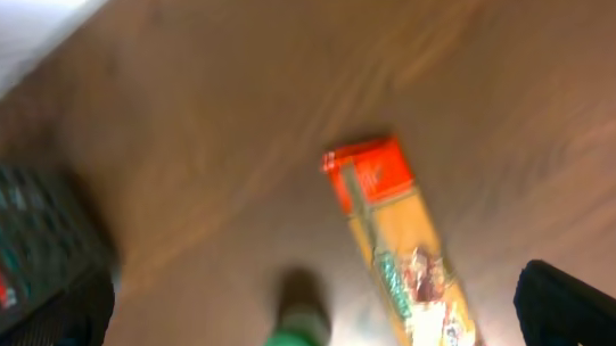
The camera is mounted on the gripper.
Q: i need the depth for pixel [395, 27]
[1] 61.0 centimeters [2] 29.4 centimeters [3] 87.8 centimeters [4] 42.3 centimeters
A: [4] 42.3 centimeters
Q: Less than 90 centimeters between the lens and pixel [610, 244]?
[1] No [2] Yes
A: [2] Yes
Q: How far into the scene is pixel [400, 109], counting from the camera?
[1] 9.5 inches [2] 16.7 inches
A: [2] 16.7 inches
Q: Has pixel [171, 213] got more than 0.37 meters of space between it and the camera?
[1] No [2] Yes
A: [2] Yes
